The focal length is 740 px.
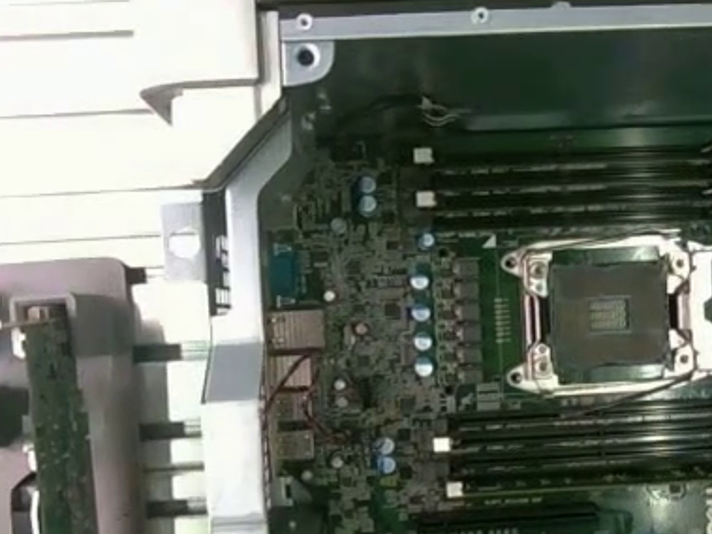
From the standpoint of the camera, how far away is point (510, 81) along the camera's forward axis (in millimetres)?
277

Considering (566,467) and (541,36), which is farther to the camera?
(566,467)

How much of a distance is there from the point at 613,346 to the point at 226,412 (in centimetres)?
21.7

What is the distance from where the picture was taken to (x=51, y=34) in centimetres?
39.3

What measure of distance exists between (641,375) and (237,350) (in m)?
0.22

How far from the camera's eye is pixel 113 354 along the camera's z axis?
374mm

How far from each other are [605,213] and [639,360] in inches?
2.88

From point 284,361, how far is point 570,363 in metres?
0.14

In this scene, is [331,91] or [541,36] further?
[331,91]

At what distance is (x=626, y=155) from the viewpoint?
0.36 m

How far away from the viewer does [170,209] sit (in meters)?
0.23

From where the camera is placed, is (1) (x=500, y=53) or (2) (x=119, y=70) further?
(2) (x=119, y=70)

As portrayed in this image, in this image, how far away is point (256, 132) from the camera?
0.727 ft

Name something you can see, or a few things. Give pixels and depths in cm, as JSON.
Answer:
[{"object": "motherboard", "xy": [609, 361], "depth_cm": 35.1}, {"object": "gpu", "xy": [59, 489], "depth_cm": 30.9}]

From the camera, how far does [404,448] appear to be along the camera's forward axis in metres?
0.35

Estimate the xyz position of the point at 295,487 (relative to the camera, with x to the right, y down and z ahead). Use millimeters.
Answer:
(-29, 105, 344)

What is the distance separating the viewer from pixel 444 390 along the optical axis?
0.35 metres

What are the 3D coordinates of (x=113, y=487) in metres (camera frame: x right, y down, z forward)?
(-0.122, 0.112, 0.370)
